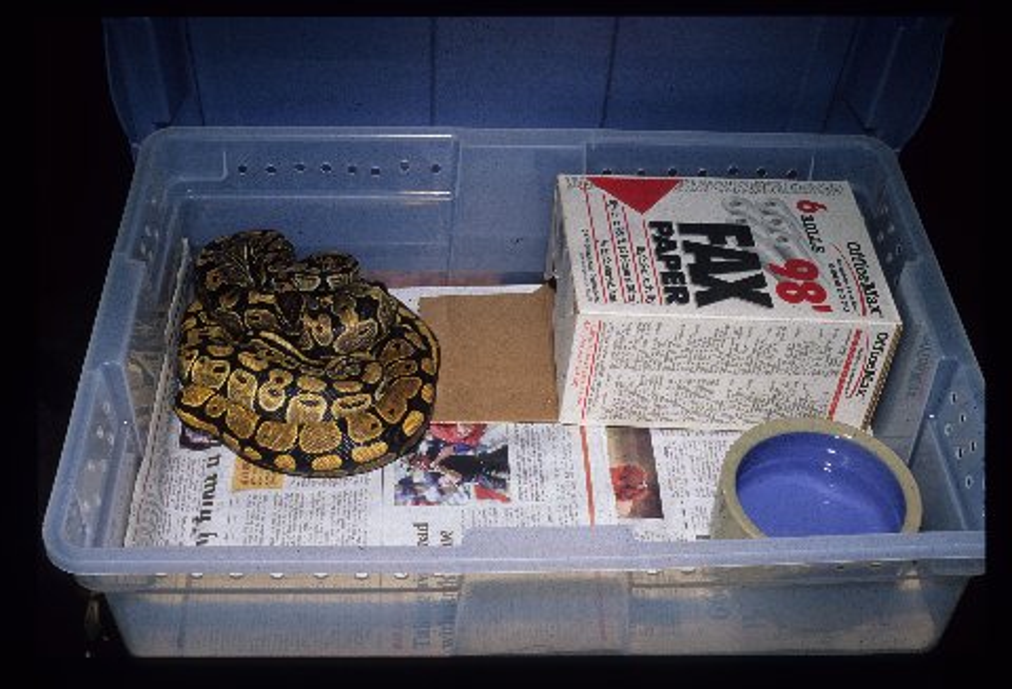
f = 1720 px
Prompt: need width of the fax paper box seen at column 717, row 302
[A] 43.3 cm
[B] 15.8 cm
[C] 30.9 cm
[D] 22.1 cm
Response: D

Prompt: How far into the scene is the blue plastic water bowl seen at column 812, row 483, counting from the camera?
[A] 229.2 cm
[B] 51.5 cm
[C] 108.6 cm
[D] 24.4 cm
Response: C

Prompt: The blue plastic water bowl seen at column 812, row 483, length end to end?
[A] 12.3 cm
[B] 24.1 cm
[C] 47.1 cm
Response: A

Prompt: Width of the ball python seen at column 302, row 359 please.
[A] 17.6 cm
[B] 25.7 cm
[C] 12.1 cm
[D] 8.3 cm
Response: A

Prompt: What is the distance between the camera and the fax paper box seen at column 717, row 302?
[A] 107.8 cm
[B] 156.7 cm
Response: A

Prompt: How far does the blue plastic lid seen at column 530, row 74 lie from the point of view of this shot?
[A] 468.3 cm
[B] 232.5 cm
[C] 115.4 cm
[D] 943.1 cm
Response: C

